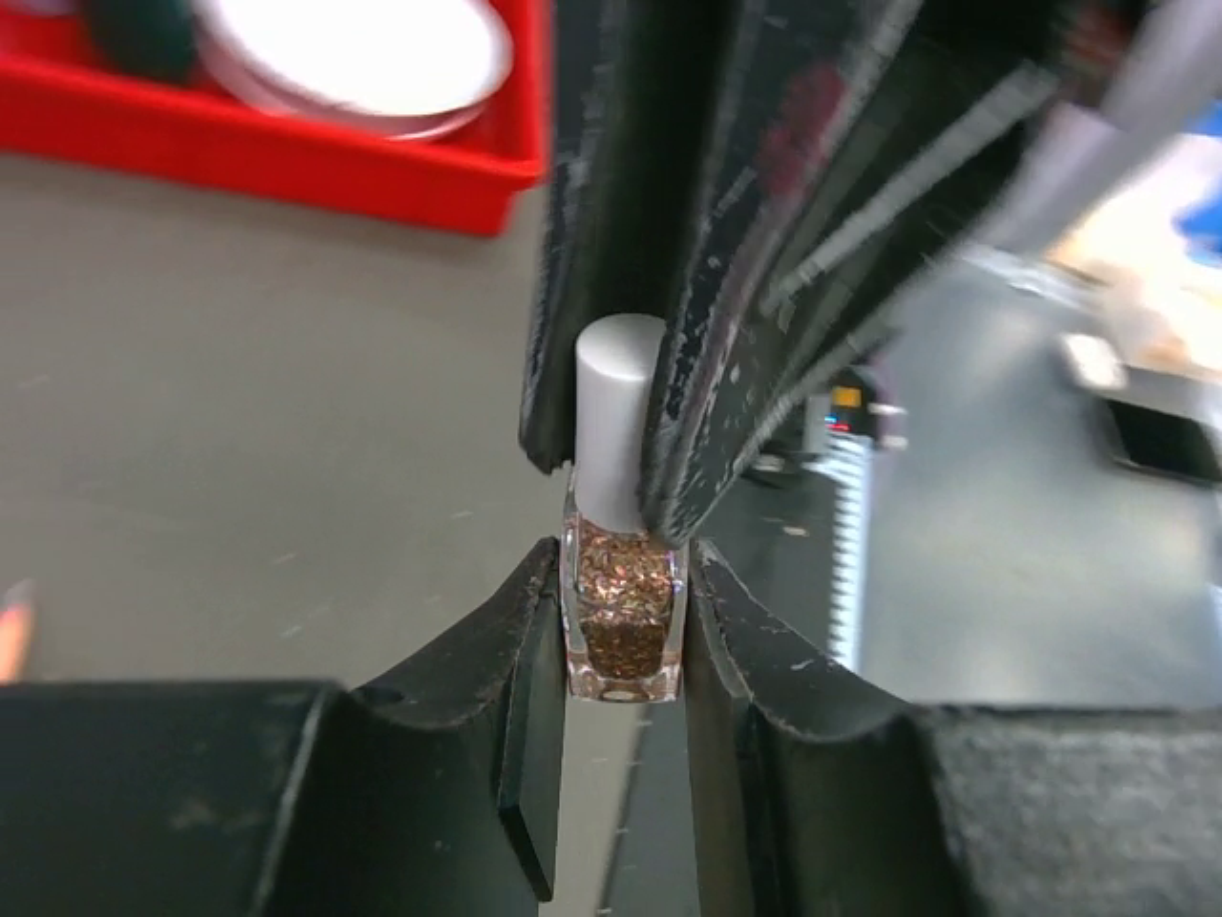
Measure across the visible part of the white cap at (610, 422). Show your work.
True size ≈ 3.3 cm
Endpoints: (599, 526), (622, 313)
Size in pixels = √((622 − 599)² + (526 − 313)²) = 214 px
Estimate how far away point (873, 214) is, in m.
0.099
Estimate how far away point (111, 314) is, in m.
0.432
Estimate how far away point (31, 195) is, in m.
0.453
